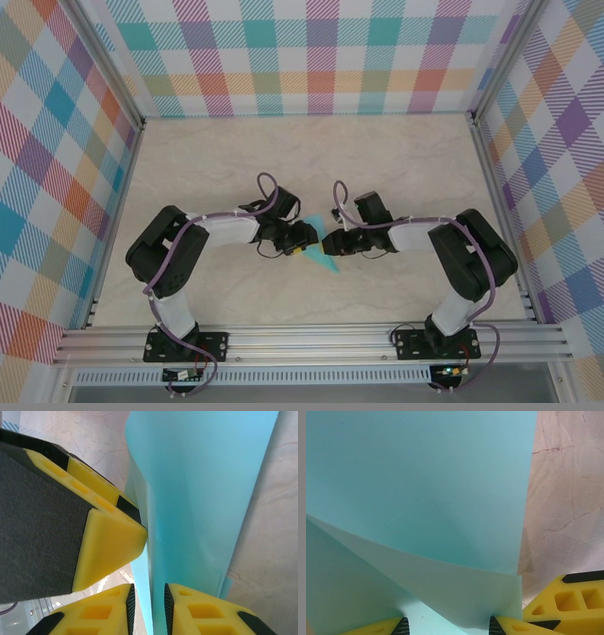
In this image, is the sheet at column 408, row 487 less than 20 millimeters from the tips of the fingers?
(a) Yes
(b) No
(b)
